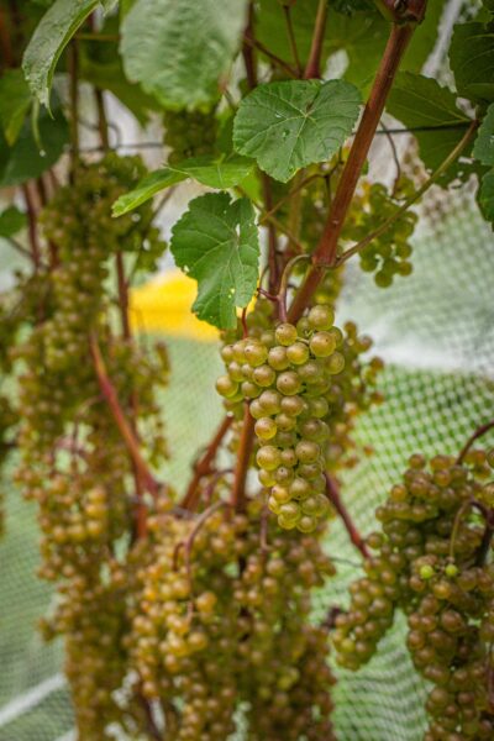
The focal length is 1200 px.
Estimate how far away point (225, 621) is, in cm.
92.6
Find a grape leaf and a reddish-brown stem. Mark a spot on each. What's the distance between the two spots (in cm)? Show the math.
Grape leaf: at (183, 171), depth ≈ 71.4 cm
Reddish-brown stem: at (353, 168), depth ≈ 70.5 cm
Difference across the image ≈ 10.1 cm
Depth difference = 71.4 - 70.5 = 0.9 cm
Total distance = √(difference across the image² + depth difference²) = √(10.1² + 0.9²) = 10.1 cm
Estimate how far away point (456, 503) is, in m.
0.829
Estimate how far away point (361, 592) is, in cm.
85.4
